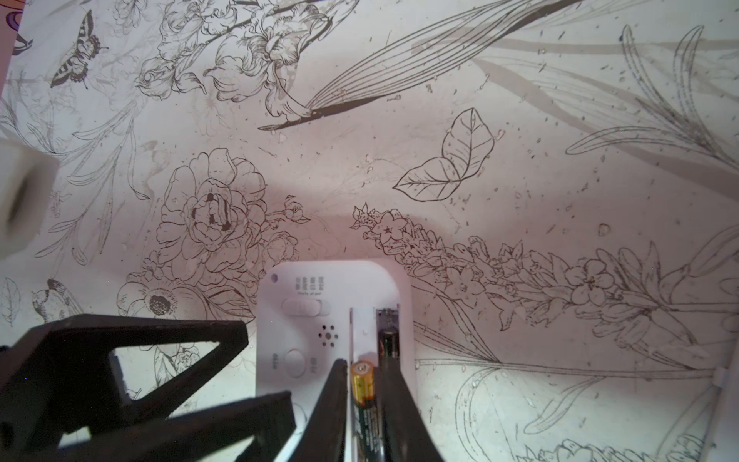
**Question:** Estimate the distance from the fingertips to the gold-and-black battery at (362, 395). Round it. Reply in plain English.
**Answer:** Something like 3 cm.

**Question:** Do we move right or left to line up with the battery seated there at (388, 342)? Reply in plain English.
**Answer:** From what I can see, right.

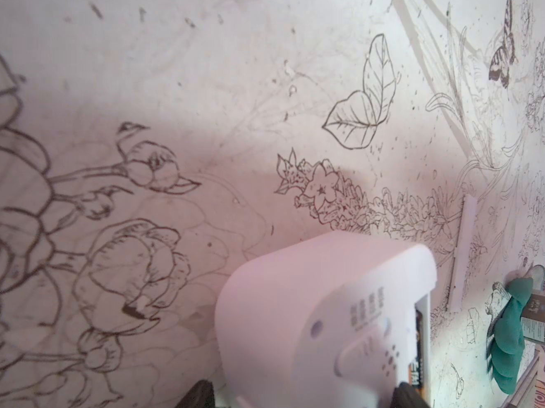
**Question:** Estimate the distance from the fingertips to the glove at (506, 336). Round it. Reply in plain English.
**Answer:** Something like 34 cm.

